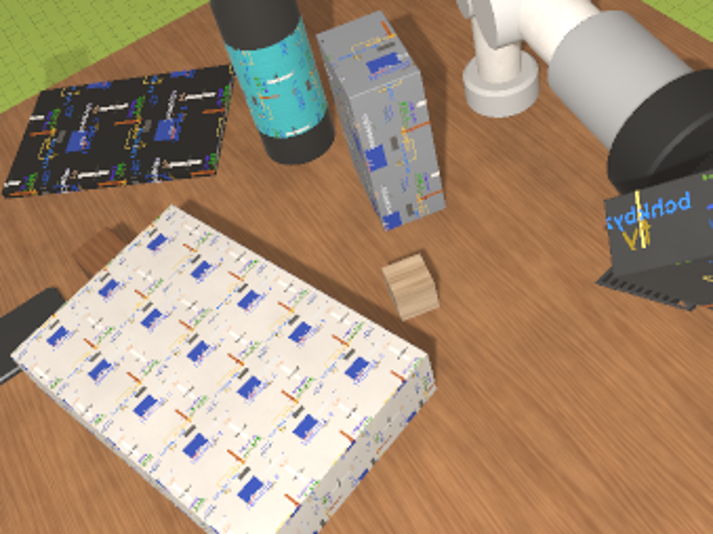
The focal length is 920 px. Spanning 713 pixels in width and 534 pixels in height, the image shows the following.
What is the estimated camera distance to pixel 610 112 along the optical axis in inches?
19.66

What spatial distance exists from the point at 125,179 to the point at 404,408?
1.397 feet

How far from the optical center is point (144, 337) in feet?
2.509

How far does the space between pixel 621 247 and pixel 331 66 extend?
407 mm

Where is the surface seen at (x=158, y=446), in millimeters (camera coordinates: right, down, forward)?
(-151, 137, 697)

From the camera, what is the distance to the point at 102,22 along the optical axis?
2579mm

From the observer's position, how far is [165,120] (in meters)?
1.006

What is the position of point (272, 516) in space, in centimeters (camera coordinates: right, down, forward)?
(-5.9, 17.4, 64.4)

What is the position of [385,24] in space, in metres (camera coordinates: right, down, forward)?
(0.024, -0.206, 0.777)

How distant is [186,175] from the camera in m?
0.952

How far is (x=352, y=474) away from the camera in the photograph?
2.265 ft

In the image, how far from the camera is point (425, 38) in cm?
101.8

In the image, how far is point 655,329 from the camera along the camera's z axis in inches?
29.11

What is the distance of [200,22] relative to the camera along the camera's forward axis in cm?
112.6

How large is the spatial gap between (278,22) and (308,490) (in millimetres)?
407
